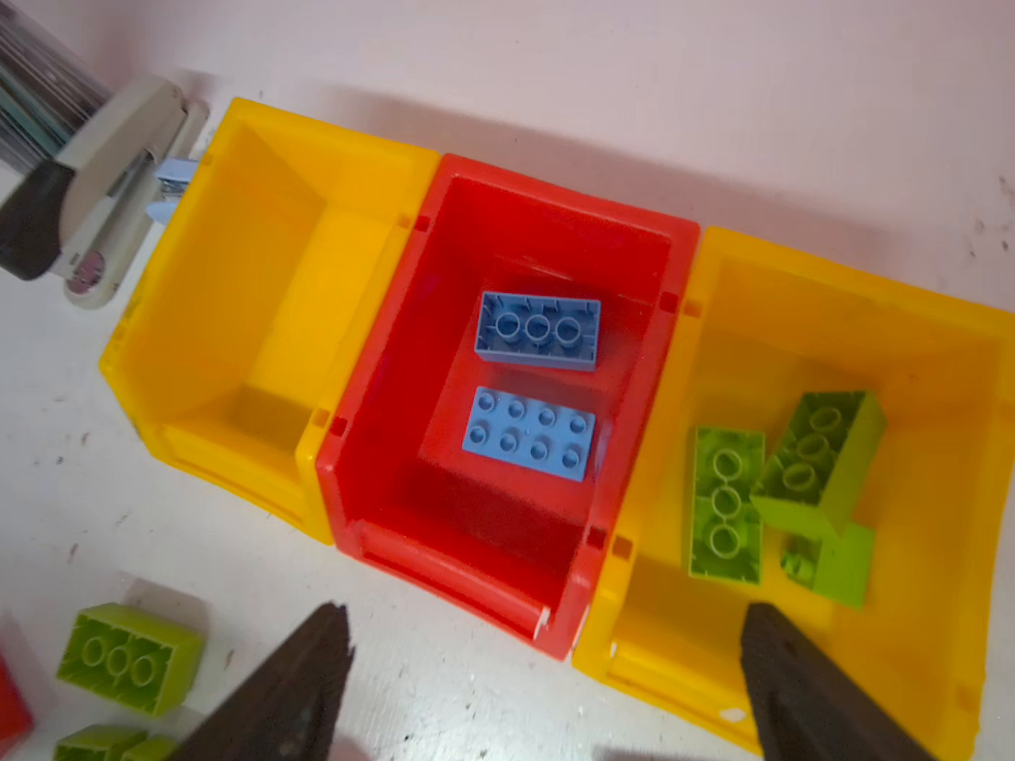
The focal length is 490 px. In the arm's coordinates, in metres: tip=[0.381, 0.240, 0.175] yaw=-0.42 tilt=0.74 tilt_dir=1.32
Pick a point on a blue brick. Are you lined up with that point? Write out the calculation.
Blue brick: at (530, 433)
Going straight down, the gripper lands at: (572, 566)
Gap right in the image ≈ -0.024 m
Gap up in the image ≈ 0.051 m
Image right, in the arm's axes = (cos(yaw), sin(yaw)) = (cos(-0.42), sin(-0.42)) = (0.913, -0.408)
Image up, in the arm's axes = (-sin(yaw), cos(yaw)) = (0.408, 0.913)
Move = gap right × image right + gap up × image up = -0.024 × (0.913, -0.408) + 0.051 × (0.408, 0.913) = (-0.001, 0.056) m
Target = tip + move = (0.381, 0.240) + (-0.001, 0.056) = (0.380, 0.296) m
Distance to move = √((-0.001)² + 0.056²) = 0.056 m
Lined up (within 0.02 m)? 0.056 ≥ 0.02, so no
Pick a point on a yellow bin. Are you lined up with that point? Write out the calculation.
Yellow bin: at (790, 324)
Going straight down, the gripper lands at: (572, 566)
Gap right in the image ≈ 0.100 m
Gap up in the image ≈ 0.094 m
Image right, in the arm's axes = (cos(yaw), sin(yaw)) = (cos(-0.42), sin(-0.42)) = (0.913, -0.408)
Image up, in the arm's axes = (-sin(yaw), cos(yaw)) = (0.408, 0.913)
Move = gap right × image right + gap up × image up = 0.100 × (0.913, -0.408) + 0.094 × (0.408, 0.913) = (0.130, 0.045) m
Target = tip + move = (0.381, 0.240) + (0.130, 0.045) = (0.511, 0.285) m
Distance to move = √(0.130² + 0.045²) = 0.138 m
Lined up (within 0.02 m)? 0.138 ≥ 0.02, so no
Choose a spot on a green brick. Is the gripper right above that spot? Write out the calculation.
Green brick: at (130, 655)
Going straight down, the gripper lands at: (572, 566)
Gap right in the image ≈ -0.236 m
Gap up in the image ≈ -0.053 m
Image right, in the arm's axes = (cos(yaw), sin(yaw)) = (cos(-0.42), sin(-0.42)) = (0.913, -0.408)
Image up, in the arm's axes = (-sin(yaw), cos(yaw)) = (0.408, 0.913)
Move = gap right × image right + gap up × image up = -0.236 × (0.913, -0.408) + (-0.053) × (0.408, 0.913) = (-0.237, 0.048) m
Target = tip + move = (0.381, 0.240) + (-0.237, 0.048) = (0.144, 0.288) m
Distance to move = √((-0.237)² + 0.048²) = 0.242 m
Lined up (within 0.02 m)? 0.242 ≥ 0.02, so no
